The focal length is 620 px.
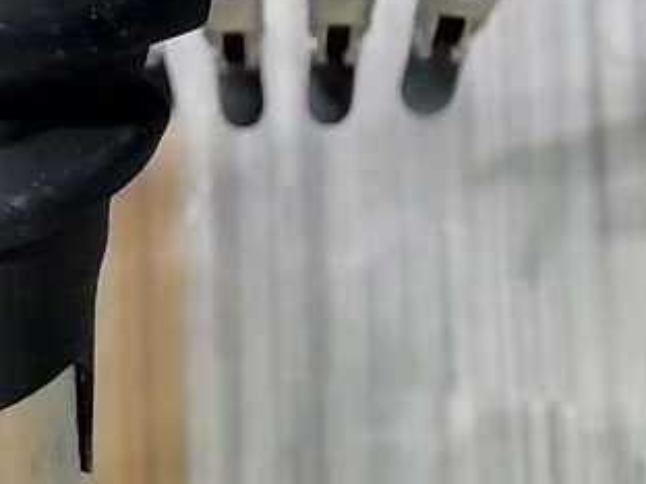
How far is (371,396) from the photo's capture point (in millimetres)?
639

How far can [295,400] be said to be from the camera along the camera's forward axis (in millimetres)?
665

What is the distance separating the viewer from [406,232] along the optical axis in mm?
614

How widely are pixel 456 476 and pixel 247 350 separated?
231mm

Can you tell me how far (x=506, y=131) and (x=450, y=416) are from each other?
26.7 cm

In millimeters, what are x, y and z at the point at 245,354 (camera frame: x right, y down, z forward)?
(-84, 119, 678)

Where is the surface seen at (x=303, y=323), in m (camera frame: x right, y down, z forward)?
(-0.022, 0.082, 0.654)

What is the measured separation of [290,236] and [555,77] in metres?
0.286

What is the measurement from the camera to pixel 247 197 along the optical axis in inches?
25.96

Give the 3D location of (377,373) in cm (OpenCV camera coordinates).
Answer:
(5.1, 12.6, 63.4)

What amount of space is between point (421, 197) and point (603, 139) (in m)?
0.159

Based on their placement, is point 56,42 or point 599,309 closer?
point 56,42

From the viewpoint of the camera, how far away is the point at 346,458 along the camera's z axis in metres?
0.653

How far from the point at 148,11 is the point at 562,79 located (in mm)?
566

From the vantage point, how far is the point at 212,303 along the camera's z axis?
68.4cm

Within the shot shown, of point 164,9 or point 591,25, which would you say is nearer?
point 164,9

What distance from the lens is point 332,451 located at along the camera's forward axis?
657mm

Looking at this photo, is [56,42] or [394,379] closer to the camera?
[56,42]

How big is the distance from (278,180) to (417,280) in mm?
169

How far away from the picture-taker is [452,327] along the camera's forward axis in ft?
1.999

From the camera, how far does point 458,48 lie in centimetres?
15.7
